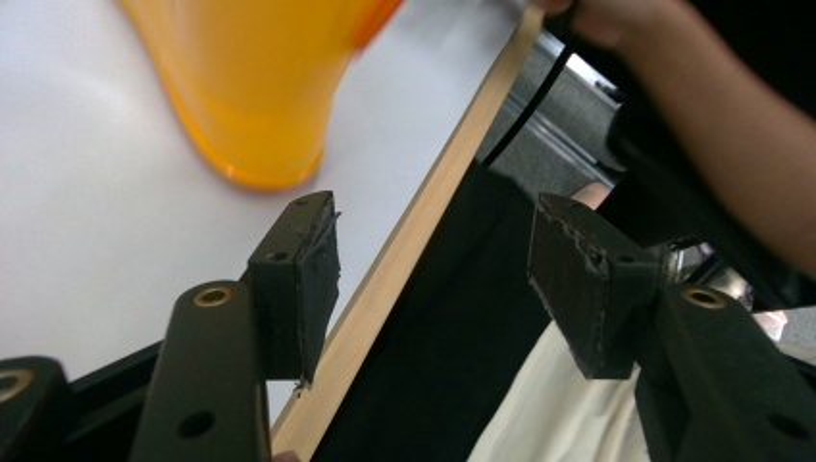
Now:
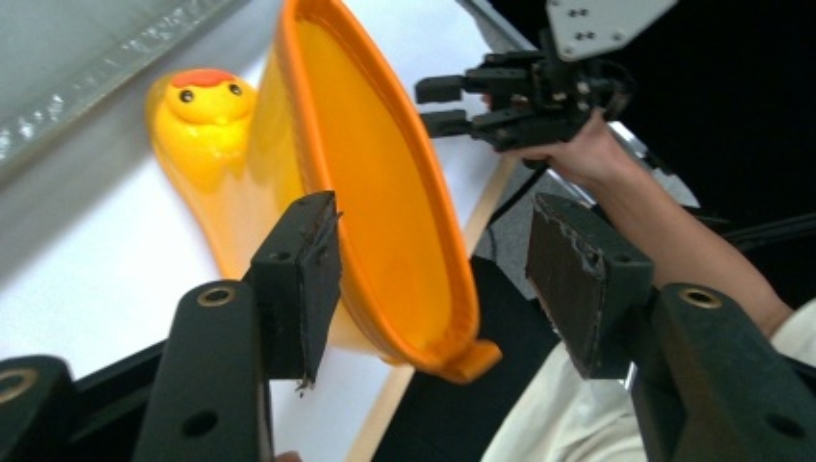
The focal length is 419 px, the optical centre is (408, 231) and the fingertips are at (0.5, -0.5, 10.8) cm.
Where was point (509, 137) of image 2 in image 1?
out of view
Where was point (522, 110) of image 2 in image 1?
out of view
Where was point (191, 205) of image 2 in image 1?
[127, 5]
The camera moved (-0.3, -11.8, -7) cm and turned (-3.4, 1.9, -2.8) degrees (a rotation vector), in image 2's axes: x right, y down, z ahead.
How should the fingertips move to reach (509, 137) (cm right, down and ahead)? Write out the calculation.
Match in image 1: out of view, so can't triangulate
Depth by eye ≈ 31.8 cm
Right of the camera = (x - centre x) * depth / focal length = (509 - 408) * 31.8 / 419 = 7.7 cm
Down from the camera = (y - centre y) * depth / focal length = (137 - 231) * 31.8 / 419 = -7.1 cm
Offset = (right, down, depth) - fingertips = (7.7, -7.1, 31.8) - (0.5, -0.5, 10.8) = (7.2, -6.6, 21.0) cm
Between the fingers? no
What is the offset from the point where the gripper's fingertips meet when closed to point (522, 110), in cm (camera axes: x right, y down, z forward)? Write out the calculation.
Match in image 1: out of view, so can't triangulate
Depth by eye ≈ 32.2 cm
Right of the camera = (x - centre x) * depth / focal length = (522 - 408) * 32.2 / 419 = 8.8 cm
Down from the camera = (y - centre y) * depth / focal length = (110 - 231) * 32.2 / 419 = -9.3 cm
Offset = (right, down, depth) - fingertips = (8.8, -9.3, 32.2) - (0.5, -0.5, 10.8) = (8.3, -8.8, 21.4) cm
Between the fingers? no
